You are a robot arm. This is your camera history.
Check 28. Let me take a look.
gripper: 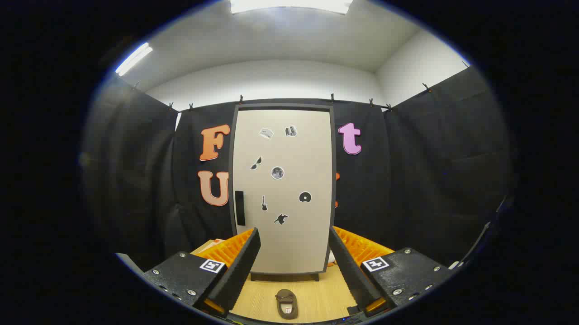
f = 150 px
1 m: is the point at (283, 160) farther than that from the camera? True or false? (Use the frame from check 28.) false
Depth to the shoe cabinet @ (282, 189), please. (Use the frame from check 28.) 0.452 m
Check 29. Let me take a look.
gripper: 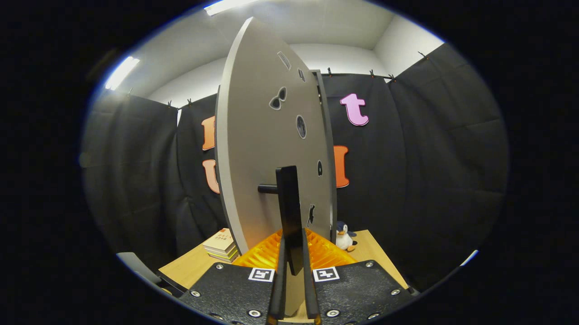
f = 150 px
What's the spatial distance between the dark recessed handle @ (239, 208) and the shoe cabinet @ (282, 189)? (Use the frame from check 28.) 0.152 m
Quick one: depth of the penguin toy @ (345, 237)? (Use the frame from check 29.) 0.604 m
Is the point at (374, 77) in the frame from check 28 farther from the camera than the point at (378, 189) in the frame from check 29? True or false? true
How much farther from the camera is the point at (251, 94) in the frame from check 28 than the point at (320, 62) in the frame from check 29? 0.212 m
